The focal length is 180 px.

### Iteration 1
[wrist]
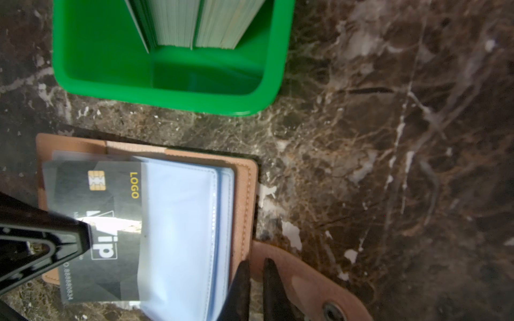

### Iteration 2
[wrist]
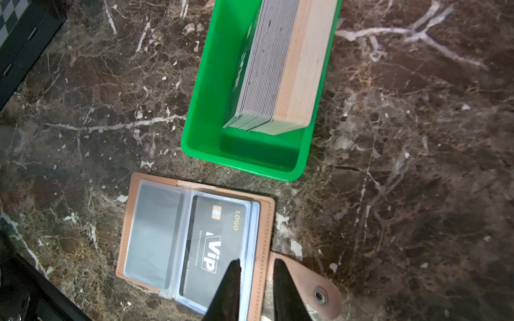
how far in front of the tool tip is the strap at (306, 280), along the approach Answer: 2.0 centimeters.
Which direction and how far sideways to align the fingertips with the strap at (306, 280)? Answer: 3.8 centimeters to the right.
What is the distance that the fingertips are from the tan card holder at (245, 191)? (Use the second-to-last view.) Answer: 3.9 centimeters.
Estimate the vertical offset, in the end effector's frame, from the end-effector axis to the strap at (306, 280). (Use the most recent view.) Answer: 4.0 centimeters down.
